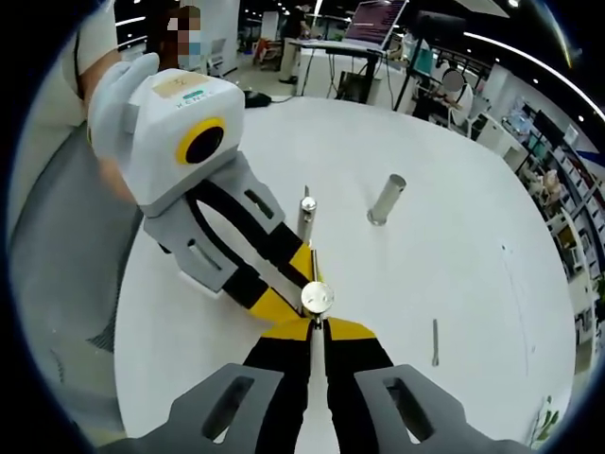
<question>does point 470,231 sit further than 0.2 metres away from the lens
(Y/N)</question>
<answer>Y.</answer>
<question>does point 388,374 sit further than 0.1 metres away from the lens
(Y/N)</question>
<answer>N.</answer>
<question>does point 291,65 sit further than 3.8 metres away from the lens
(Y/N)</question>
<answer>N.</answer>
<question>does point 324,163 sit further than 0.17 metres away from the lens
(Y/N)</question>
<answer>Y.</answer>
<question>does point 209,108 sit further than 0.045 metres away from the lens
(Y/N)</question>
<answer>Y.</answer>
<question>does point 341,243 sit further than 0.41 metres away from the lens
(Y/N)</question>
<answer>N.</answer>
